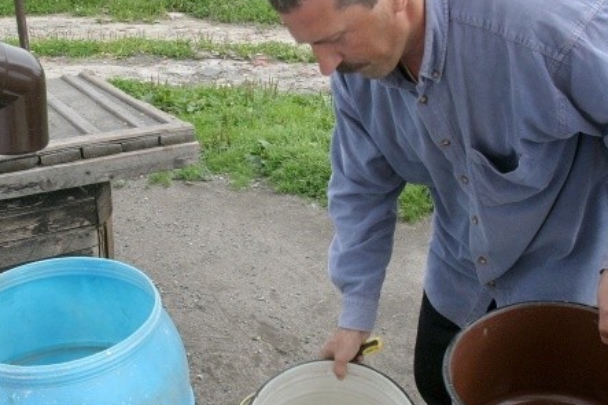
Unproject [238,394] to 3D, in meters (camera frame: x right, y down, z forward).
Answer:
(-0.29, 0.86, 3.57)

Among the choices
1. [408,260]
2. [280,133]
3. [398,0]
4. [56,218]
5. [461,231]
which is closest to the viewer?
[398,0]

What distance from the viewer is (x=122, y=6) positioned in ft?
33.6

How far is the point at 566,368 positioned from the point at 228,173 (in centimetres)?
381

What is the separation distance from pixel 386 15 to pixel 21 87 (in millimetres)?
810

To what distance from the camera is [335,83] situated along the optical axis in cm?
231

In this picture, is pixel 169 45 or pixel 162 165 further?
pixel 169 45

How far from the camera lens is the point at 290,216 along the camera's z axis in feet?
17.1

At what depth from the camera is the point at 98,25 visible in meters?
9.70

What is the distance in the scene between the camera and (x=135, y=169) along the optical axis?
2754mm

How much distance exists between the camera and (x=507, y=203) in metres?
2.07

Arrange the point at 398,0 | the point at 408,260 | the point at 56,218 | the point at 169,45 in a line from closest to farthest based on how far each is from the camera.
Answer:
the point at 398,0 → the point at 56,218 → the point at 408,260 → the point at 169,45

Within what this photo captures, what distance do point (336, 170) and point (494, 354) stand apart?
75 centimetres

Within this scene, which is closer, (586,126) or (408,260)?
(586,126)

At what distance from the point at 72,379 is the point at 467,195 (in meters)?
1.10

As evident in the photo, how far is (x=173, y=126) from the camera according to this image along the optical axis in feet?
9.49

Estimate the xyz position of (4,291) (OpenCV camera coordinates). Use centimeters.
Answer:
(-79, 23, 208)

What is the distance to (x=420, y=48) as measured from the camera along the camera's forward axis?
1964 millimetres

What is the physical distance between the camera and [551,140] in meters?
1.97

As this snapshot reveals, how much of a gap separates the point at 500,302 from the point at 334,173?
634mm

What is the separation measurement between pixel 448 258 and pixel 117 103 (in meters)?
1.55

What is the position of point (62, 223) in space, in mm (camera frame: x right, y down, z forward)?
(-855, 73, 2822)

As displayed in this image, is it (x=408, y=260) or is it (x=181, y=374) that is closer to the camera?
(x=181, y=374)
